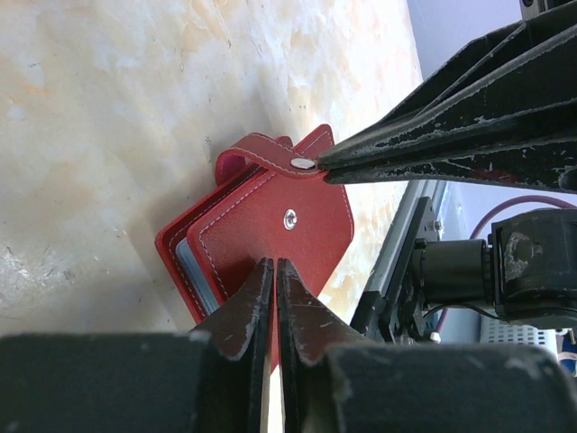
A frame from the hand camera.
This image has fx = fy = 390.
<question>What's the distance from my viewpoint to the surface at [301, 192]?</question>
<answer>Estimated at 0.173 meters.</answer>
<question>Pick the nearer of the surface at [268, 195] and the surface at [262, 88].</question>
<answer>The closer one is the surface at [268, 195].</answer>
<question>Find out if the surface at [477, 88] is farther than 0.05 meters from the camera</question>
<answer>Yes.</answer>
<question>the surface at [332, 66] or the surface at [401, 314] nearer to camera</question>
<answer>It looks like the surface at [332, 66] is nearer.</answer>
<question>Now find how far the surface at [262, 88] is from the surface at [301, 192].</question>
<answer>Just about 0.062 meters.</answer>
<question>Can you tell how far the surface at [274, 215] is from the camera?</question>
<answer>Approximately 0.157 meters.</answer>
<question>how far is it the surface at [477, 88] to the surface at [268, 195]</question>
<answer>My estimate is 0.080 meters.</answer>
